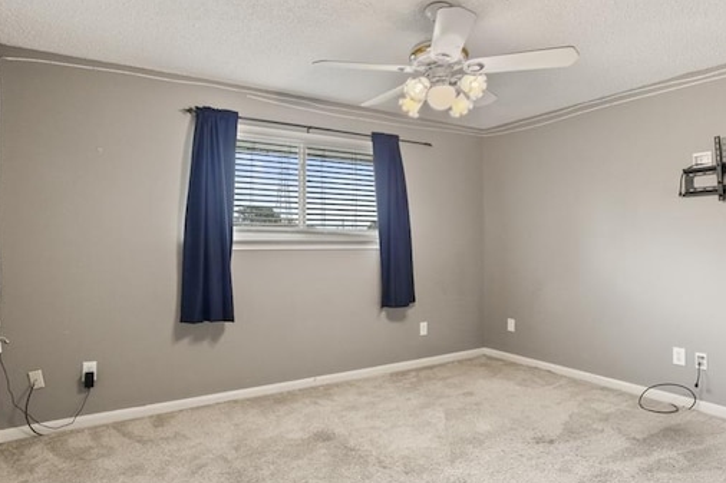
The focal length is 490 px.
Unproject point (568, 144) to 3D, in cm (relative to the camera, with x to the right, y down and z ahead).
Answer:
(177, -84, 431)

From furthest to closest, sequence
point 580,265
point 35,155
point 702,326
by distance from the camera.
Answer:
point 580,265
point 702,326
point 35,155

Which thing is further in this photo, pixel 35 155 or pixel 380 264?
pixel 380 264

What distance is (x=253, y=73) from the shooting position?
3.43 metres

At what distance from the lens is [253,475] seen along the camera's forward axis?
239cm

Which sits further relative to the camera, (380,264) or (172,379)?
(380,264)

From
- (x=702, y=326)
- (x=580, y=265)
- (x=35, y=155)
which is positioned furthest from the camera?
(x=580, y=265)

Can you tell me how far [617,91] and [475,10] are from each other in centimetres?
189

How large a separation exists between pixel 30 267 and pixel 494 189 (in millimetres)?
3969

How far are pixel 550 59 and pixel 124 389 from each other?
10.4ft

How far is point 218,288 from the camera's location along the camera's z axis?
134 inches

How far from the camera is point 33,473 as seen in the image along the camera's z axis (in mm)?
2366

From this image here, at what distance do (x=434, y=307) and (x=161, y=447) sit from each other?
2.73 metres

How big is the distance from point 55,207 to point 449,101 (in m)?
2.42

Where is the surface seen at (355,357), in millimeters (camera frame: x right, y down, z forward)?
(-71, 997, 4173)

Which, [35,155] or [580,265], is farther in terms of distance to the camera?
[580,265]

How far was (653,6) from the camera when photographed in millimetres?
2528

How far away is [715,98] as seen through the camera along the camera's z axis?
339cm

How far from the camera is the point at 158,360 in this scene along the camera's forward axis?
329 cm

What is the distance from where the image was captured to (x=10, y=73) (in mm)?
2868

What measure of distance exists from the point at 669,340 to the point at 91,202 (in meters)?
4.11

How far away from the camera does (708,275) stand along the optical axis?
3415mm

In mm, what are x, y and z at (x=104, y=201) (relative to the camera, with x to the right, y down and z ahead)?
(-1670, -257, 3127)
